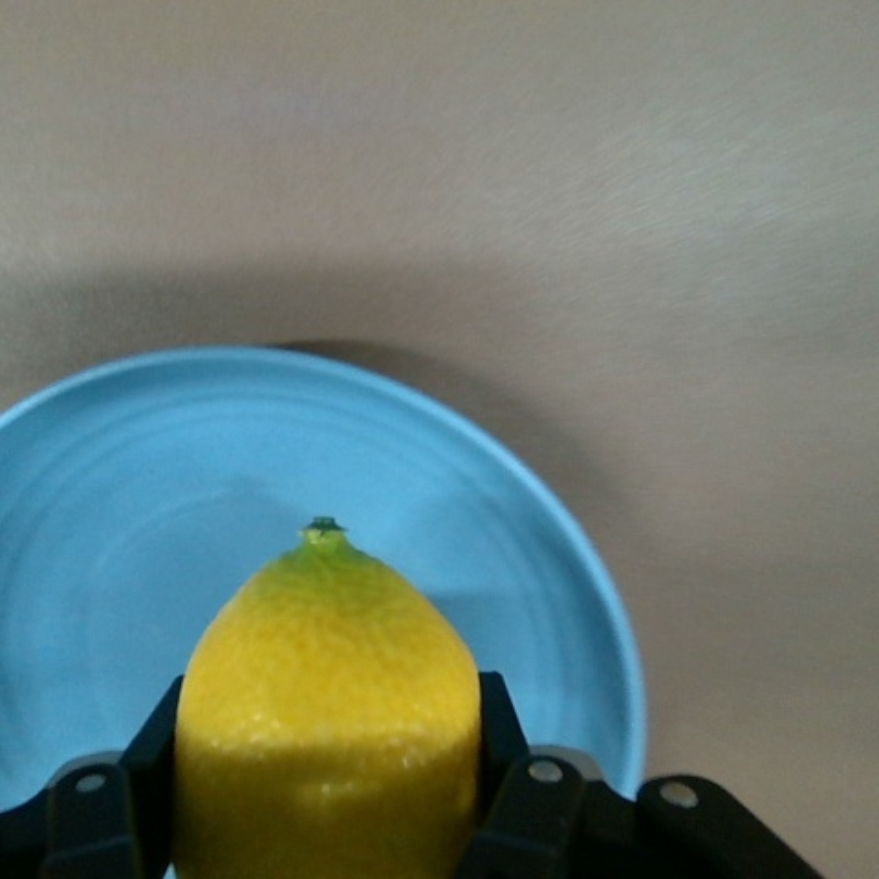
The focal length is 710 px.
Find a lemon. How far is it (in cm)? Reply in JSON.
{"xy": [326, 746], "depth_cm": 11.3}
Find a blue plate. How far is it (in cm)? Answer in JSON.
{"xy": [65, 563], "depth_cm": 19.4}
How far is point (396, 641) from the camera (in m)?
0.13
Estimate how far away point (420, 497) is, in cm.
18.0
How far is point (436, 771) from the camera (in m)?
0.12
